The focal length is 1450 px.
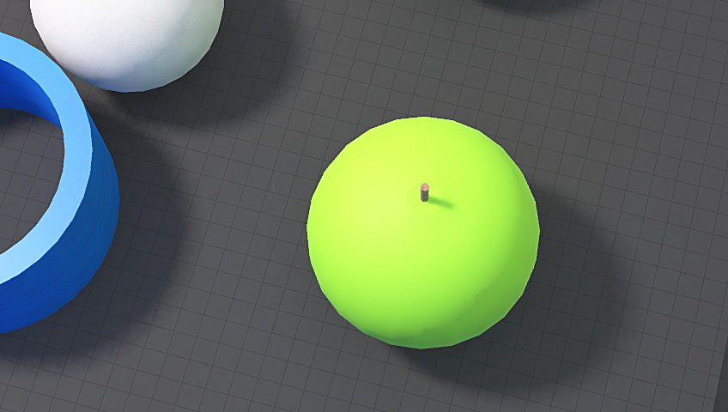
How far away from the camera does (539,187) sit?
1.674ft

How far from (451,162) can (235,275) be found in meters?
0.100

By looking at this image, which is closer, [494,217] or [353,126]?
[494,217]

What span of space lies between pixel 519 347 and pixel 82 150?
160 millimetres

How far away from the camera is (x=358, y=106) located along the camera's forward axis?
0.522 metres

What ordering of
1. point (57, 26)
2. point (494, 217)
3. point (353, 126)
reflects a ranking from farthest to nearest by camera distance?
point (353, 126) → point (57, 26) → point (494, 217)

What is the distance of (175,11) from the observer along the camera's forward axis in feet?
1.563

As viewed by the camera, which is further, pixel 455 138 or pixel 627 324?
pixel 627 324

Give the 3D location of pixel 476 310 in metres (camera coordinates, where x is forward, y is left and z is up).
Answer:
(0.445, -0.034, -0.032)

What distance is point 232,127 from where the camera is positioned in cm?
52.1

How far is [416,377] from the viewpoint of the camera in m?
0.490

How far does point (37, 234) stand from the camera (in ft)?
1.504

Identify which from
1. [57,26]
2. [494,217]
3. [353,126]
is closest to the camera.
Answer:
[494,217]

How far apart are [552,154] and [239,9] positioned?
12.7 centimetres

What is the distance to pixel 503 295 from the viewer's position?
0.448 metres

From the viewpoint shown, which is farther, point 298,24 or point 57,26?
point 298,24

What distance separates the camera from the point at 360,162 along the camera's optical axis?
1.471 feet

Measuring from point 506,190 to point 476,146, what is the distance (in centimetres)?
1.7

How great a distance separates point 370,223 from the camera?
0.438 metres

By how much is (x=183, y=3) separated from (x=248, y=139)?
2.45 inches

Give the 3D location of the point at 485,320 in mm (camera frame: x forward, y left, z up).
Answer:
(452, -38, -36)

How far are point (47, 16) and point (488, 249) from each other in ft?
0.546

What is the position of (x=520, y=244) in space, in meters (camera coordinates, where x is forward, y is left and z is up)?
(0.447, -0.048, -0.012)
